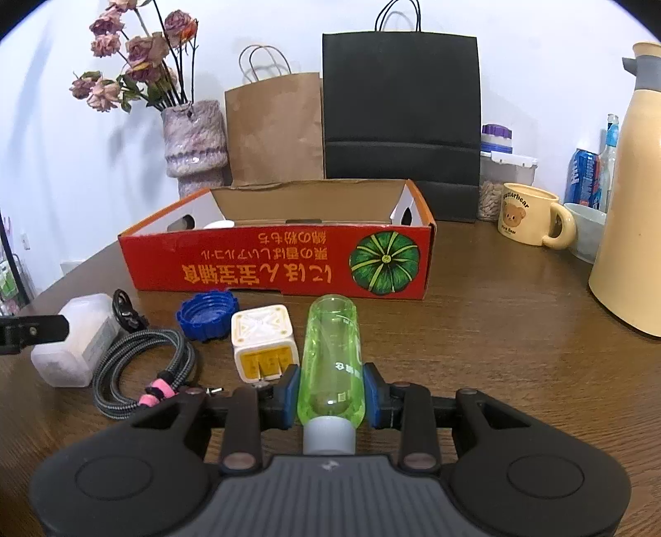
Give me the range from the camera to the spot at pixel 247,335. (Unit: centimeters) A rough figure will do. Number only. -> 19
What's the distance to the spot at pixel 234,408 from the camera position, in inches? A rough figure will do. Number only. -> 3
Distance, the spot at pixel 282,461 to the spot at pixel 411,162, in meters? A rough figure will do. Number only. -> 0.49
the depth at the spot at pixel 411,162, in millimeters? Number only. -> 448
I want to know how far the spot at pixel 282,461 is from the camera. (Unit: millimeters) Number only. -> 56
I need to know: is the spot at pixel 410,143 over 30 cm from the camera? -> yes
